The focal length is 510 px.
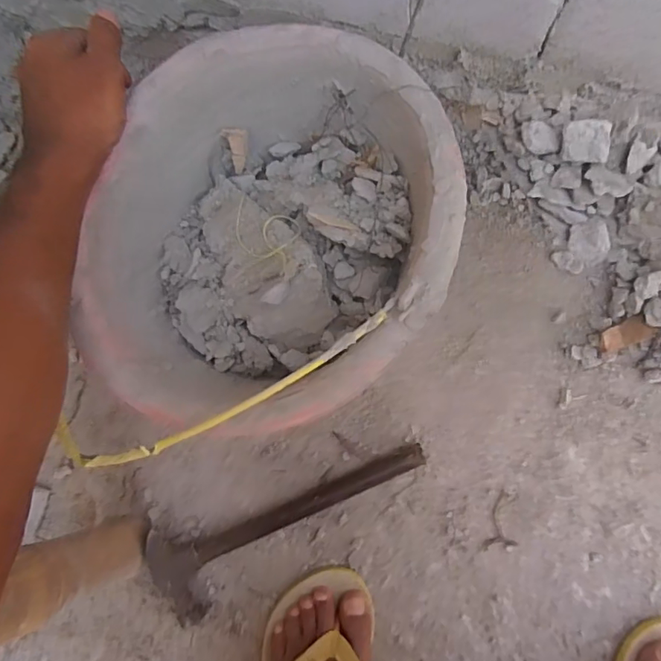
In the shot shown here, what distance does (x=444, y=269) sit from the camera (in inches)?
12.92

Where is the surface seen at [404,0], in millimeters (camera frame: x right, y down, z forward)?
(57, -253, 395)

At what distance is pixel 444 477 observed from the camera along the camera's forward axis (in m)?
0.513

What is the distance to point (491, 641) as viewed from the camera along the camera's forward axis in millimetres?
491

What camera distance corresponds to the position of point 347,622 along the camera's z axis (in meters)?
0.475

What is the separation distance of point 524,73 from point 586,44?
59mm

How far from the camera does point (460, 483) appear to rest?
510 mm

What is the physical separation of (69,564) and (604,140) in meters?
0.477

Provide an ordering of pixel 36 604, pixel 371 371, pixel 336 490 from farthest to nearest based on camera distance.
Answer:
pixel 336 490, pixel 36 604, pixel 371 371

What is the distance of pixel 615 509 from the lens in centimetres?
49.4

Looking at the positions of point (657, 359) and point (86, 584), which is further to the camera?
point (657, 359)

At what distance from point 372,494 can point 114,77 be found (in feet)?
1.383

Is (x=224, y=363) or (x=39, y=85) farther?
(x=224, y=363)

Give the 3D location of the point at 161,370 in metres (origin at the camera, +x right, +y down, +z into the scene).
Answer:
(-0.125, 0.029, 0.380)

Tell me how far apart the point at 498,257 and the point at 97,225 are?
37.9 cm

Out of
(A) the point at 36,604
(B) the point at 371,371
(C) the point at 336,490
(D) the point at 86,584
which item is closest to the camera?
(B) the point at 371,371

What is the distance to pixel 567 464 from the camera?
0.500m

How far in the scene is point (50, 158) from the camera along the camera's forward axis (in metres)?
0.324

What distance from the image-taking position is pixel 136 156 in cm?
41.3

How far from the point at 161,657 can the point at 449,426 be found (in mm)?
374

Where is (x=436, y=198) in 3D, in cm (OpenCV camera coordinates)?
(7.0, -8.7, 33.8)

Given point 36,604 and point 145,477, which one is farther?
point 145,477

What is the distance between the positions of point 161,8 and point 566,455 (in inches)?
23.38
